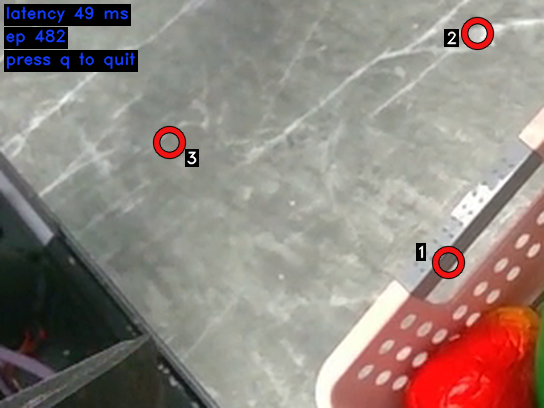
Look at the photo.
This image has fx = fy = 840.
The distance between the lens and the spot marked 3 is 0.58 m.
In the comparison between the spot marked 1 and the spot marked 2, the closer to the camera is the spot marked 1.
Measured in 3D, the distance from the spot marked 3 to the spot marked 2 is 0.22 m.
